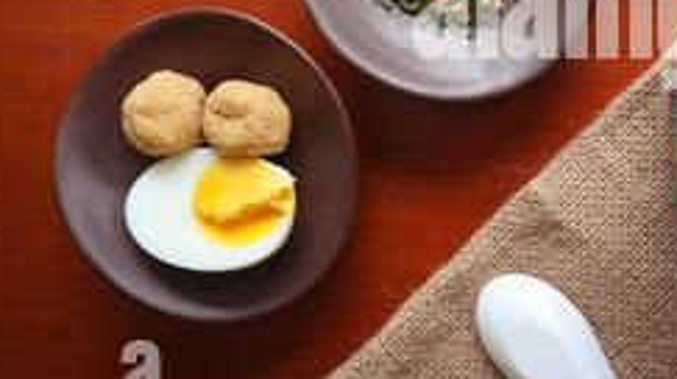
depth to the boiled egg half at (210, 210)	544 mm
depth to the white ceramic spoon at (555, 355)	548 mm
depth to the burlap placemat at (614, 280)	564 mm
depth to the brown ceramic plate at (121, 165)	557 mm
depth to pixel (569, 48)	554 mm
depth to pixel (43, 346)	573 mm
